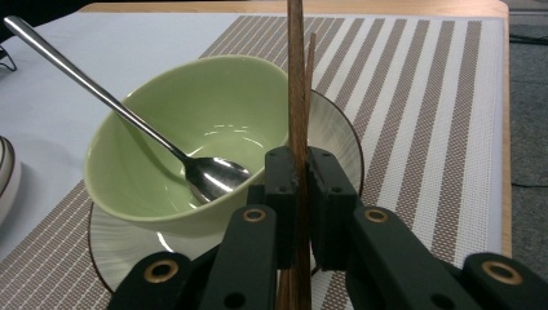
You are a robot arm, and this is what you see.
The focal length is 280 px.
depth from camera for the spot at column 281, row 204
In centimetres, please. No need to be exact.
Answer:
8 cm
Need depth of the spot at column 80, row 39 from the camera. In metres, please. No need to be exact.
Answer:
0.47 m
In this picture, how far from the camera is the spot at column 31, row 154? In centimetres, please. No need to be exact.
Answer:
29 cm
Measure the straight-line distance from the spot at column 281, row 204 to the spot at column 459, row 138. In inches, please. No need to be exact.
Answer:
7 in
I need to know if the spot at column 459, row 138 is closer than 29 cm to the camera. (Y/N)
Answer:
Y
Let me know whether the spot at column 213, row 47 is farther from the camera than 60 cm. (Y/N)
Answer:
N
